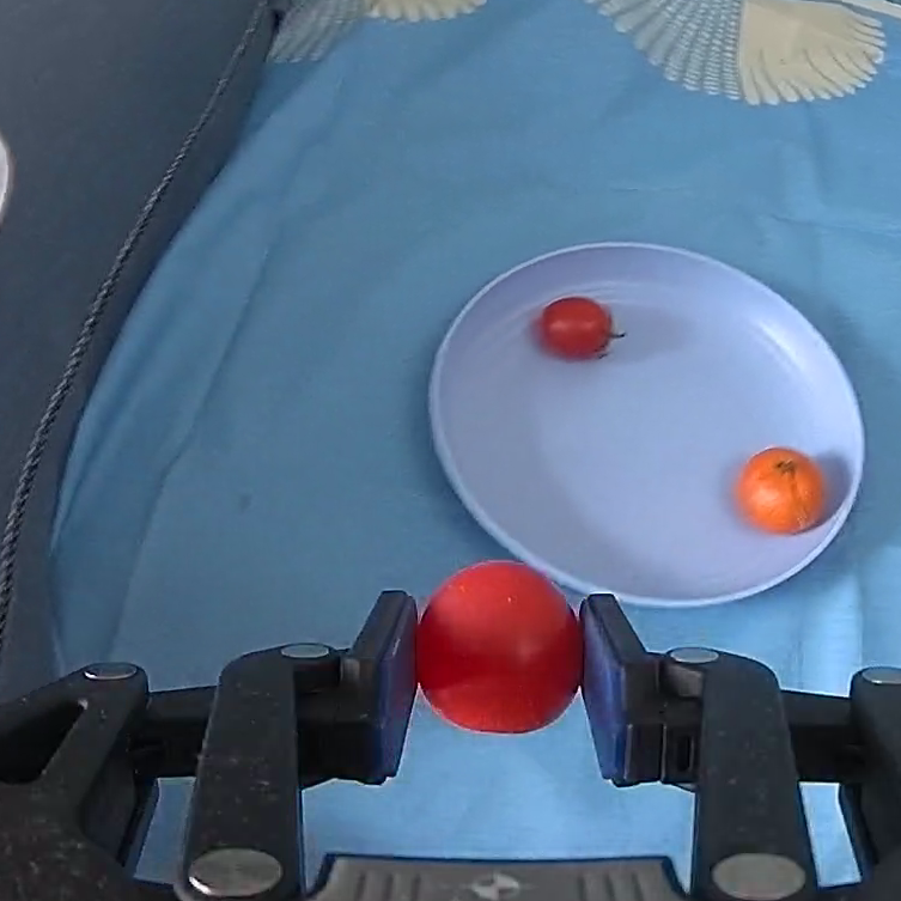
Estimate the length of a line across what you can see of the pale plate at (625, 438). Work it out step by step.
True size ≈ 20.0 cm
Edges: (430, 379), (863, 470)
Size in the image = √((863 - 430)² + (470 - 379)²) = 442 px
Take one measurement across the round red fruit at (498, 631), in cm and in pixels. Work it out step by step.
True size ≈ 2.8 cm
Edges: (498, 561), (498, 734)
Size in the image = 734 - 561 = 173 px
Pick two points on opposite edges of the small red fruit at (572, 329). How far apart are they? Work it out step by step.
True size ≈ 3.8 cm
Edges: (534, 329), (614, 329)
Size in the image = 614 - 534 = 80 px
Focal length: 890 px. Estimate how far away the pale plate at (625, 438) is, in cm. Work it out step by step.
Depth = focal length · true size / size in the image = 890 · 20.0 / 442 = 40.3 cm
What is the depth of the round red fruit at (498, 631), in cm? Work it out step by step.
Depth = focal length · true size / size in the image = 890 · 2.8 / 173 = 14.4 cm
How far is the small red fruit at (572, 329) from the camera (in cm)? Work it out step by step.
Depth = focal length · true size / size in the image = 890 · 3.8 / 80 = 42.3 cm
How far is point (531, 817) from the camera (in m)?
0.31
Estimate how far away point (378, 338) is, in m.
0.43
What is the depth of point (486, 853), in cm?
30.0
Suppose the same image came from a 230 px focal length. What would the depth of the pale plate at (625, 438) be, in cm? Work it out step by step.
Depth = focal length · true size / size in the image = 230 · 20.0 / 442 = 10.4 cm
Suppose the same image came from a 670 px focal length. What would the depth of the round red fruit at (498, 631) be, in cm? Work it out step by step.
Depth = focal length · true size / size in the image = 670 · 2.8 / 173 = 10.8 cm
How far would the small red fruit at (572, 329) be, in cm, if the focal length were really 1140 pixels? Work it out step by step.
Depth = focal length · true size / size in the image = 1140 · 3.8 / 80 = 54.1 cm
